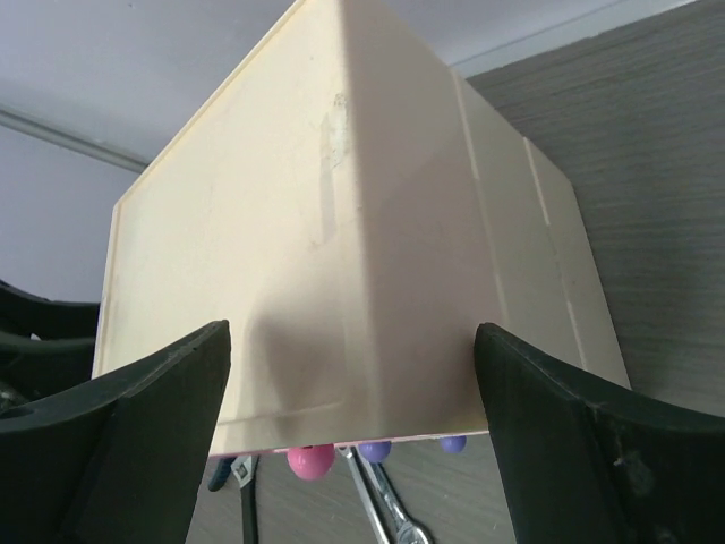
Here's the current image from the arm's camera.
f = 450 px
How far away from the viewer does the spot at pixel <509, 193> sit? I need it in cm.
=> About 21.4 centimetres.
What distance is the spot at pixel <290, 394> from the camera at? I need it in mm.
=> Somewhere near 135 millimetres.
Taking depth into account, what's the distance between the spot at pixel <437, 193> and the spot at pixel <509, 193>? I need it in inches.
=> I'd say 2.8 inches.
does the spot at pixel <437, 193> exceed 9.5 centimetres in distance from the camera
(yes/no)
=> yes
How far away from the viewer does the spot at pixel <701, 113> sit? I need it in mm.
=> The depth is 280 millimetres.
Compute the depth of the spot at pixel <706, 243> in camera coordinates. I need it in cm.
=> About 26.4 centimetres from the camera.
